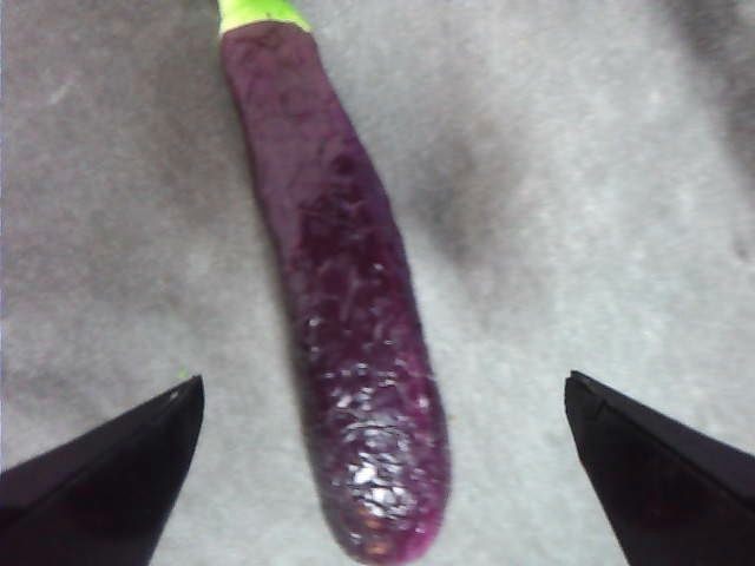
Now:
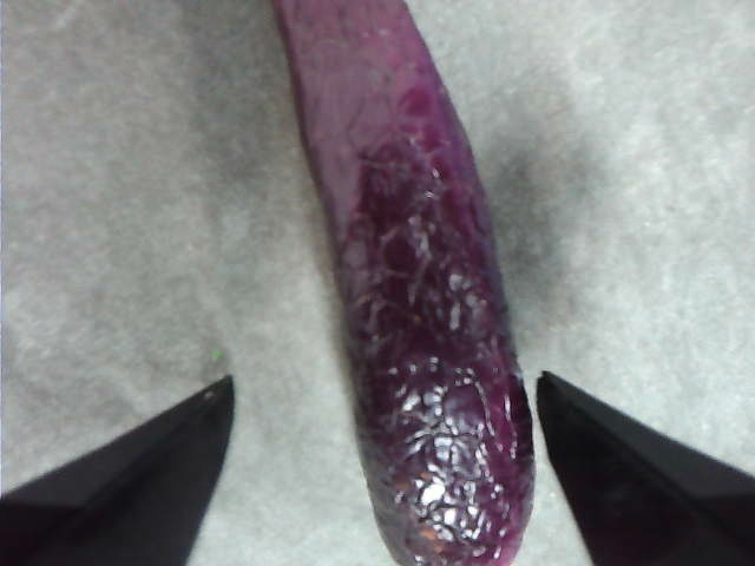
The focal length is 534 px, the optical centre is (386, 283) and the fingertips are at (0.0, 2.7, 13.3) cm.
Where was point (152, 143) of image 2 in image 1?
[129, 195]
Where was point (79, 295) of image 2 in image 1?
[63, 323]
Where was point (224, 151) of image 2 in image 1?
[190, 202]
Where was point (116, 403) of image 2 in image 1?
[94, 417]
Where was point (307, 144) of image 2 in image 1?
[259, 196]
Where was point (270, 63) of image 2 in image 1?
[229, 132]
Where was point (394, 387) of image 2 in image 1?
[330, 388]
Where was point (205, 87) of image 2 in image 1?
[175, 151]
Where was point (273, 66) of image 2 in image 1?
[230, 135]
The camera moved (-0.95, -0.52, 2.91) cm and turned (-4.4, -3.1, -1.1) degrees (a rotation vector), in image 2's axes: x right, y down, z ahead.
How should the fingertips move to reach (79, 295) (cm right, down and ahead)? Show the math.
Match in image 1: (63, 323)
Lens distortion: small
Corrected for the turn = (63, 323) rotated by (4.4, 3.1, 1.1) degrees = (102, 276)
Parallax in x = 102 − 79 = 23 px
Pixels from centre = 102 − 386 = -284 px
Depth = (focal length × move right − pixels from centre × move ahead) / parallax = (534 × (-0.95) − (-284) × 2.91) / 23 = (-507.3 − (-826.44)) / 23 = 319.14 / 23 = 13.9 cm
Right of the camera = (x − centre x) × depth / focal length = (79 − 386) × 13.9 / 534 = -8.0 cm
Down from the camera = (y − centre y) × depth / focal length = (295 − 283) × 13.9 / 534 = 0.3 cm
From the fingertips = (right, down, depth) − fingertips = (-8.0, 0.3, 13.9) − (0.0, 2.7, 13.3) = (-8.0, -2.4, 0.6) cm
Between the fingers? no
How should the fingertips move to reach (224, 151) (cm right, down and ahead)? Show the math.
Match in image 1: (190, 202)
Lens distortion: small
Corrected for the turn = (190, 202) rotated by (4.4, 3.1, 1.1) degrees = (222, 158)
Parallax in y = 158 − 151 = 7 px, too small to triangulate
Depth by eye ≈ 13.6 cm
Right of the camera = (x − centre x) × depth / focal length = (224 − 386) × 13.6 / 534 = -4.1 cm
Down from the camera = (y − centre y) × depth / focal length = (151 − 283) × 13.6 / 534 = -3.4 cm
From the fingertips = (right, down, depth) − fingertips = (-4.1, -3.4, 13.6) − (0.0, 2.7, 13.3) = (-4.1, -6.1, 0.3) cm
Between the fingers? no
